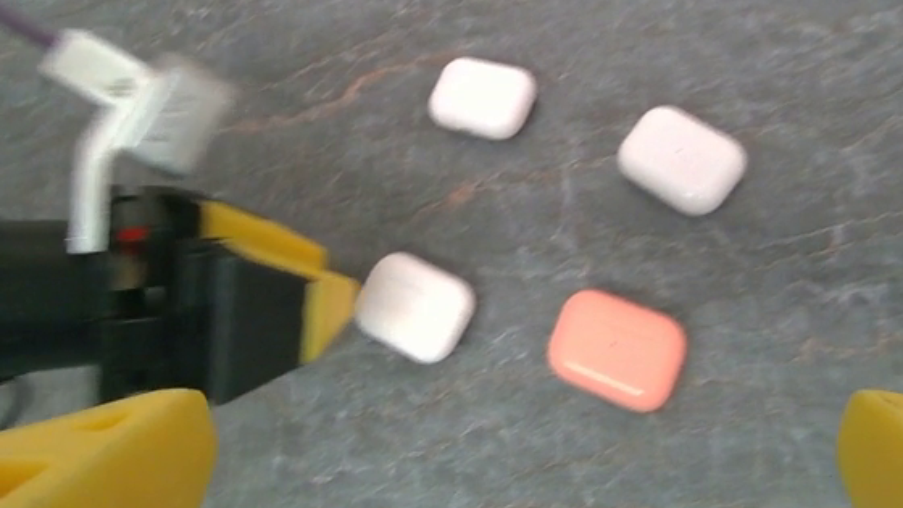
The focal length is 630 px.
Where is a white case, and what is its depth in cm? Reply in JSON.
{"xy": [689, 163], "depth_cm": 31.2}
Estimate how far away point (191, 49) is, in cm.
46.4
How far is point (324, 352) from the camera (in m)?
0.337
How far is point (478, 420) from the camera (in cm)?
30.4
